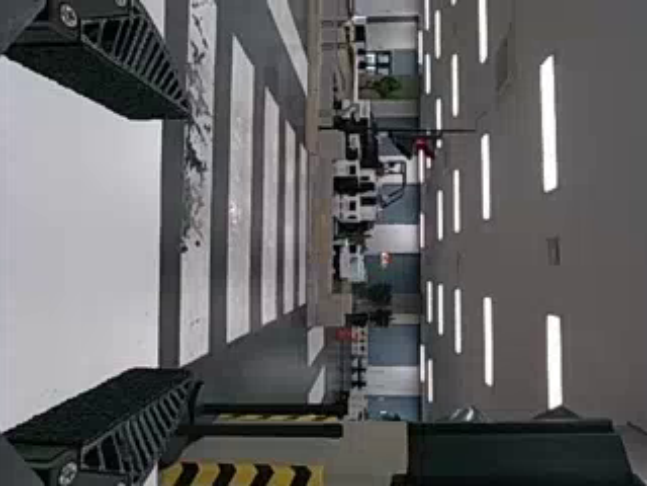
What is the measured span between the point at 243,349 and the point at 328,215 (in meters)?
4.478

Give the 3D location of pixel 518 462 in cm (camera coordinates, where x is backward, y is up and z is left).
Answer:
(-140.5, -72.8, -64.6)

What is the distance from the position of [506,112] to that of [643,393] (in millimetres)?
3889

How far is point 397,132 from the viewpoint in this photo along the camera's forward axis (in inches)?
258.87

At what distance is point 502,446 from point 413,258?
11.029m

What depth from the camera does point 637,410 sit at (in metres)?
2.604

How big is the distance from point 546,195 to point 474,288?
131.37 inches

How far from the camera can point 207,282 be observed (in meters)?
2.823

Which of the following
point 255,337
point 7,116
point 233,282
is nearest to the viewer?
point 7,116

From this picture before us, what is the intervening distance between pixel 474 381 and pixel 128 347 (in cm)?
733.8

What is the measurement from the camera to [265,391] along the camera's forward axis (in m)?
4.293

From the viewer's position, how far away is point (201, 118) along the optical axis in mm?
2718

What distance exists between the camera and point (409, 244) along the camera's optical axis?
40.286 ft

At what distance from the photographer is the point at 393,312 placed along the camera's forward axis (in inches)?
502.24

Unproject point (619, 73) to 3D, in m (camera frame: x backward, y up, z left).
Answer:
(-2.812, 1.147, -2.007)

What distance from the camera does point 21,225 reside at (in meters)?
0.408

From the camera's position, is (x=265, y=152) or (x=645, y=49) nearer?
(x=645, y=49)

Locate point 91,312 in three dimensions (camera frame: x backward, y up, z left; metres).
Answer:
(-0.502, -0.077, 0.254)

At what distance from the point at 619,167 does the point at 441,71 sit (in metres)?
8.588

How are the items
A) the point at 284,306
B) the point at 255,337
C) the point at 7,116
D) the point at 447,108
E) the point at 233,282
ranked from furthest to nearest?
the point at 447,108 > the point at 284,306 > the point at 255,337 > the point at 233,282 > the point at 7,116

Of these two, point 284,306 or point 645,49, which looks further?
point 284,306

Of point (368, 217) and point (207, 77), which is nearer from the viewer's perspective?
point (207, 77)

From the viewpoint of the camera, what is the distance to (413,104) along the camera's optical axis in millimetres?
11537
